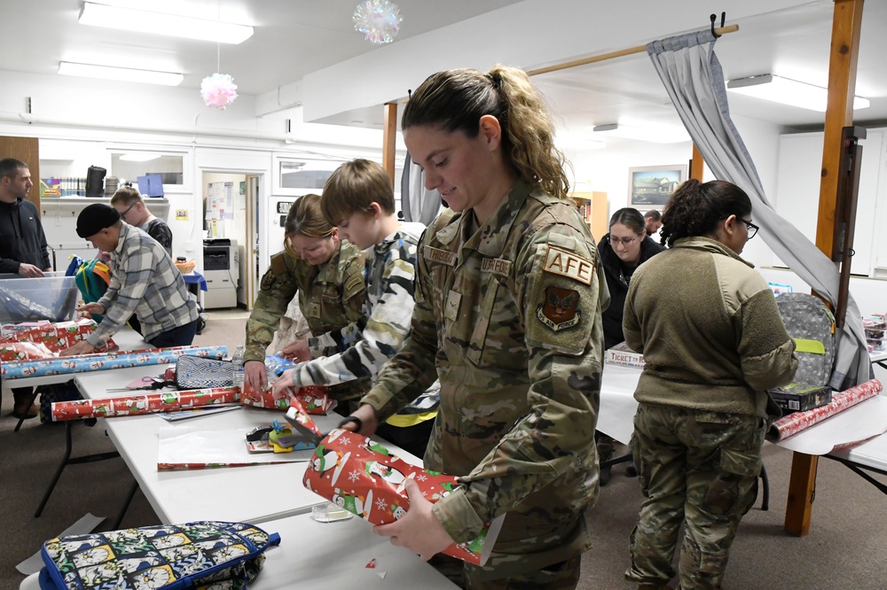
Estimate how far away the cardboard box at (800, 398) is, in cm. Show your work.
Edge pixels: (772, 399), (831, 391)
Real size across the line of sight ≈ 22.9 cm
Size in pixels = √((831 - 772)² + (399 - 391)²) = 60 px
Focal length ≈ 670 px
Depth = focal length × real size / size in pixels = 670 × 22.9 / 60 = 255.7 cm
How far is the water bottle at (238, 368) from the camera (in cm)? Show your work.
Edge pixels: (238, 345), (238, 386)
Real size across the line of sight ≈ 15.0 cm
Size in pixels = 386 - 345 = 41 px
Depth = focal length × real size / size in pixels = 670 × 15.0 / 41 = 245.1 cm
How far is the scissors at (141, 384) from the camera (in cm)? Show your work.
Edge pixels: (108, 388), (175, 385)
Real size across the line of sight ≈ 25.5 cm
Size in pixels = √((175 - 108)² + (388 - 385)²) = 67 px
Depth = focal length × real size / size in pixels = 670 × 25.5 / 67 = 255.0 cm
